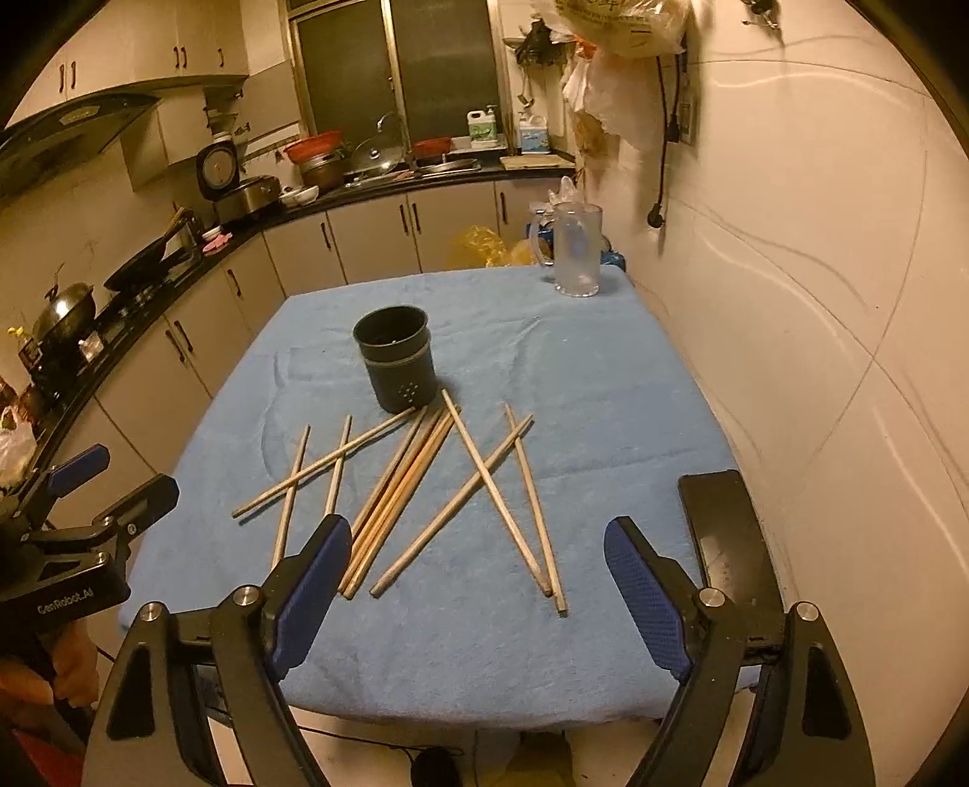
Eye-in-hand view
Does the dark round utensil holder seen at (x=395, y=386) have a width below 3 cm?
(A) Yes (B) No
(B) No
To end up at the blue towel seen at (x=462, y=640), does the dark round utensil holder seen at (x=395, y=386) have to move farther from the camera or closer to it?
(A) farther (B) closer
(B) closer
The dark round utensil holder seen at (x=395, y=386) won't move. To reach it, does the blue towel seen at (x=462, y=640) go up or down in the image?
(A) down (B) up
(B) up
